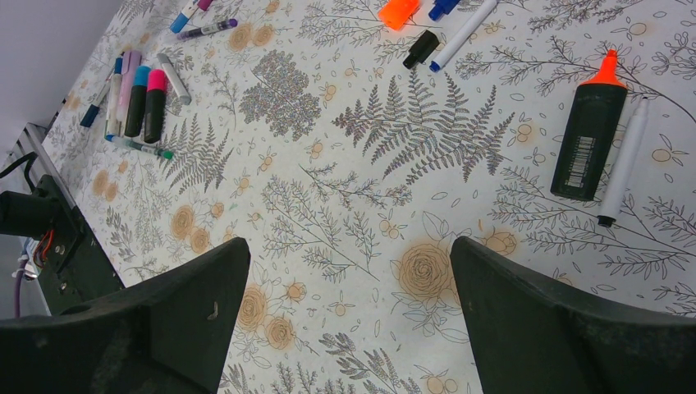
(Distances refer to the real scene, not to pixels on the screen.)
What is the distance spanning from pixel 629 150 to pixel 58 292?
2.175ft

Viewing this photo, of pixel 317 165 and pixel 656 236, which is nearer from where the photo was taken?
pixel 656 236

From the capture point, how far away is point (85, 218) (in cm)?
51.9

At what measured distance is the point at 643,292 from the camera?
0.201 metres

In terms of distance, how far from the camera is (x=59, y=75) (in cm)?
71.2

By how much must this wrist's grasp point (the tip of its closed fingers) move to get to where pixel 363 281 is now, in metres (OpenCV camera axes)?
(0.010, 0.046, 0.135)

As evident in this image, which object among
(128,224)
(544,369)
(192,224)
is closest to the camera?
(544,369)

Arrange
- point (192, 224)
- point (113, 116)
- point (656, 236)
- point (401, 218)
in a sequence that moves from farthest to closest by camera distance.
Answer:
1. point (113, 116)
2. point (192, 224)
3. point (401, 218)
4. point (656, 236)

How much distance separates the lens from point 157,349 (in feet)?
0.263

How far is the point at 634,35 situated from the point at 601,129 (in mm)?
76

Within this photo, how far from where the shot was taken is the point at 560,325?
0.236 feet

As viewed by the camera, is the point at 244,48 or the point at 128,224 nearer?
the point at 244,48

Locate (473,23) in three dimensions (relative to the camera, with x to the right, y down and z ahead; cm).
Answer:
(10.0, -14.5, 28.8)

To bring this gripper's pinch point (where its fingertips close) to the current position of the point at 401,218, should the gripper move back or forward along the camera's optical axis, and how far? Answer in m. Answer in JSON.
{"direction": "forward", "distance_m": 0.132}

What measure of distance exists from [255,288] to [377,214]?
139mm

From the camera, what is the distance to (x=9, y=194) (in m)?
0.500

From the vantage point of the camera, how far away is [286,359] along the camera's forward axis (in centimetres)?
30.1

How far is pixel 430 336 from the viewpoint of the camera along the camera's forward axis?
9.84 inches

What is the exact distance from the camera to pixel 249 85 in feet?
1.348

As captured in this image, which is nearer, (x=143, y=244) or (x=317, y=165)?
(x=317, y=165)

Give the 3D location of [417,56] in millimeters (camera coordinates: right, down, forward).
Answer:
(56, -123, 300)

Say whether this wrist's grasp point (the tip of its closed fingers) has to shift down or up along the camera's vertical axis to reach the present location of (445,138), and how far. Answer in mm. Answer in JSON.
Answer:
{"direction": "up", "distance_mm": 68}

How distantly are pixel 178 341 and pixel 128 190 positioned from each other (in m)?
0.471

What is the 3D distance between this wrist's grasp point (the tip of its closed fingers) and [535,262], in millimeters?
147

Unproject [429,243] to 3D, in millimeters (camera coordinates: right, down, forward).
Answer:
(59, 32, 266)

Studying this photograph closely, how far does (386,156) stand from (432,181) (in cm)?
4.7

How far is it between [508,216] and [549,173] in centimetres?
3.9
